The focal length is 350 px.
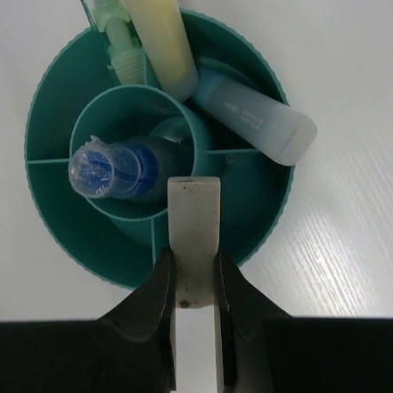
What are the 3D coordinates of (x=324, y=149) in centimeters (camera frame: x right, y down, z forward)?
(9.3, -3.5, 25.5)

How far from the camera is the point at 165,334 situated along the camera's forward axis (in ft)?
0.224

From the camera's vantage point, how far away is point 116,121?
0.187m

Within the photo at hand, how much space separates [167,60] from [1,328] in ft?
0.546

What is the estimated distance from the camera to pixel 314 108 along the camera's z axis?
0.832 ft

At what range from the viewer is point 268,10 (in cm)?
25.4

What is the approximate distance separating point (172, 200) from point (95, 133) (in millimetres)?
69

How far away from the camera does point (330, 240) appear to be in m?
0.260

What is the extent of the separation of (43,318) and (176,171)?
9.03 inches

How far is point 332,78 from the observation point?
9.81 inches

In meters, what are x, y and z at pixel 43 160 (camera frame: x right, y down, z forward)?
(-0.084, -0.020, 0.195)

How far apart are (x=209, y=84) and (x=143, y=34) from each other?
4.7 centimetres

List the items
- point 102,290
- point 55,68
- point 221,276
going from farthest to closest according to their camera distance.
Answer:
1. point 102,290
2. point 55,68
3. point 221,276

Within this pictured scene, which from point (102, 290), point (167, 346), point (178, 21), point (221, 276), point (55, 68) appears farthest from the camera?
point (102, 290)

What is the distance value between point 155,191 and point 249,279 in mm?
146

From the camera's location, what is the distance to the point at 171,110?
0.188m

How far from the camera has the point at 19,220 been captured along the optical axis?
0.312 meters

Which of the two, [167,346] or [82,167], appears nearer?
[167,346]

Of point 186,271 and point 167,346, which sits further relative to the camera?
point 186,271

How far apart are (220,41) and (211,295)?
0.433ft

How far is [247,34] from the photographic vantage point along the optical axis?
0.849ft

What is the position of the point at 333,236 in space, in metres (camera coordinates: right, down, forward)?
(0.103, 0.030, 0.259)
